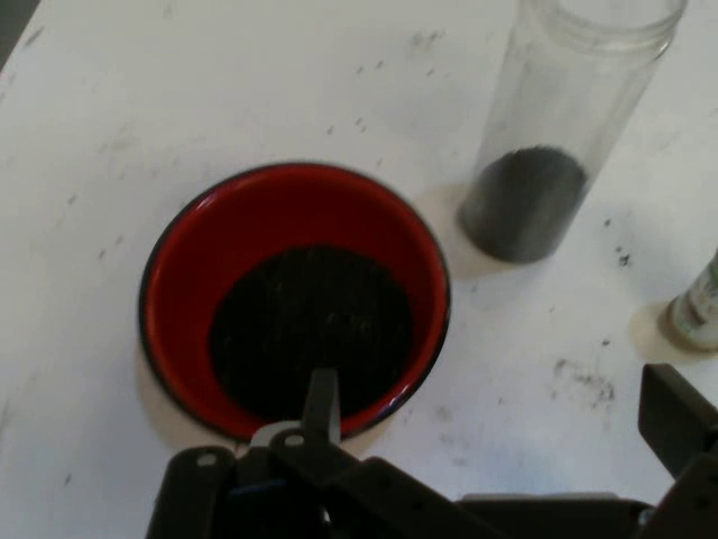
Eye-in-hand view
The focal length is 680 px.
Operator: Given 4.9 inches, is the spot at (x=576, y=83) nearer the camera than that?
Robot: no
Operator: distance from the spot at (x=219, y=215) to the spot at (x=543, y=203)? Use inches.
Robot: Around 6.9 inches.
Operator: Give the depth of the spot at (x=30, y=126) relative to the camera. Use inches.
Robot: I'd say 18.2 inches.
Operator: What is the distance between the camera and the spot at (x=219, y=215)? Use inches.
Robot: Its depth is about 14.8 inches.
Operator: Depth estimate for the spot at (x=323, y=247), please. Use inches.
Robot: Its depth is about 16.1 inches.
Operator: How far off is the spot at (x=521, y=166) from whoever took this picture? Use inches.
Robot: 13.3 inches, roughly.
